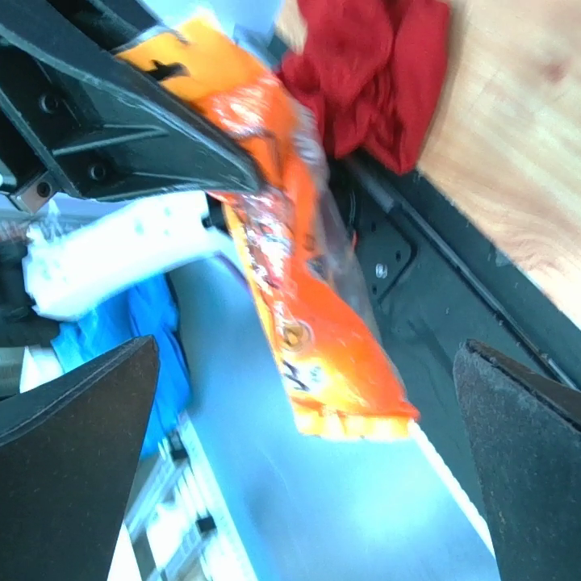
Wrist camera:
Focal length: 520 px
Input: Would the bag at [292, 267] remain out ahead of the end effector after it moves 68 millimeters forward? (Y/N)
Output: N
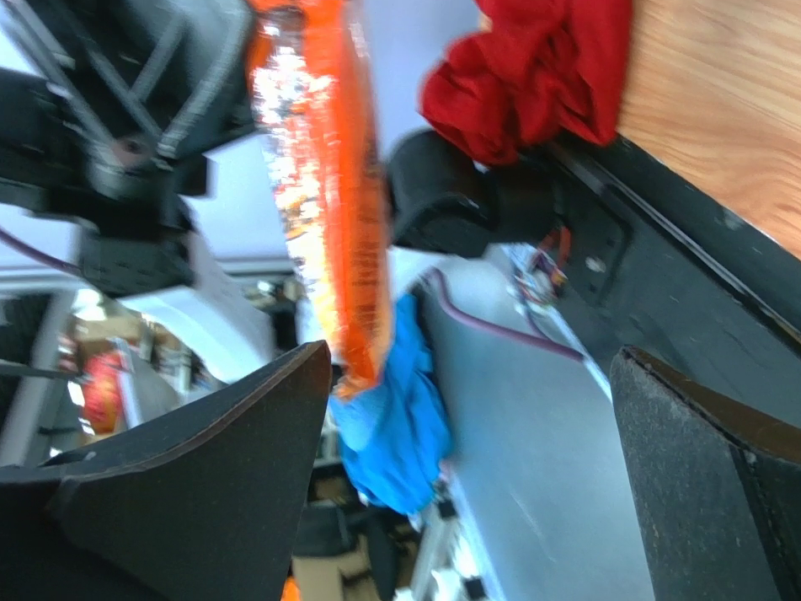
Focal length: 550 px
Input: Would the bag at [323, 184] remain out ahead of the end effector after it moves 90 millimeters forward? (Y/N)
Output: N
